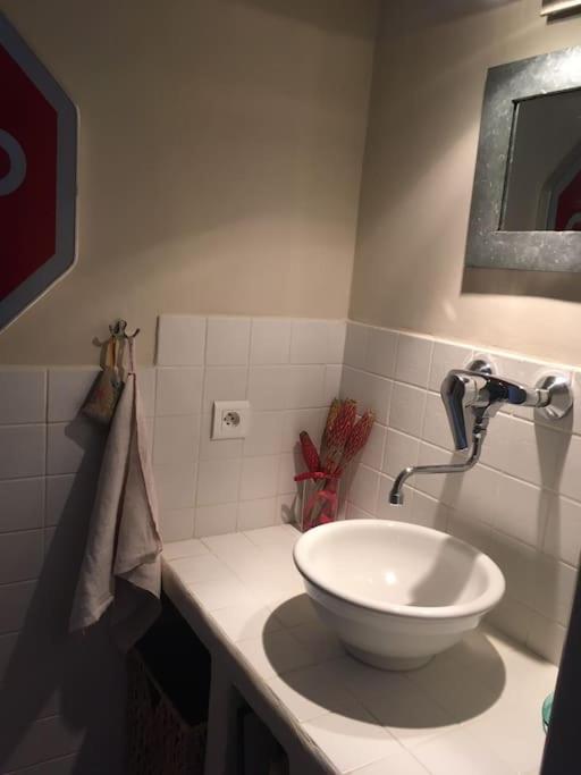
**Question:** What's the sink basin @ (396, 588)'s width? Report lengths in meters. Reply in plain English.
**Answer:** In reality, the sink basin @ (396, 588) is 0.32 m wide.

**Question:** Can u tell how long the gray hanging towel @ (123, 530) is
Report lengths in meters. Reply in plain English.
**Answer:** Lengthwise, the gray hanging towel @ (123, 530) comes in at around 0.53 m.

